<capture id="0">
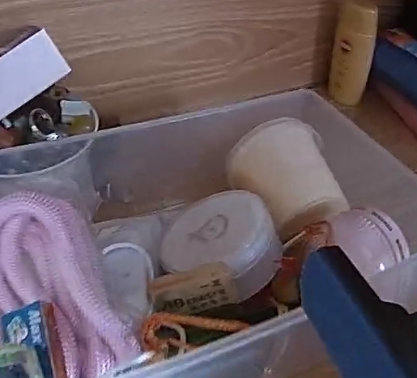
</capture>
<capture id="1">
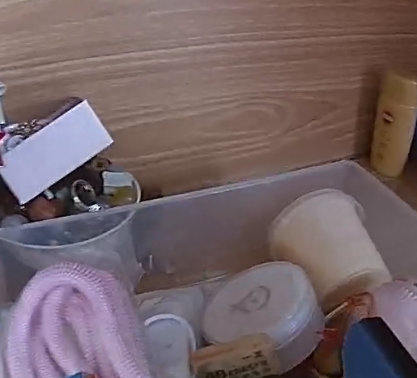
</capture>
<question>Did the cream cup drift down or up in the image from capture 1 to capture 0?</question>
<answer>Up</answer>
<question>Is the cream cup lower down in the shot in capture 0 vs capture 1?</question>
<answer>No</answer>
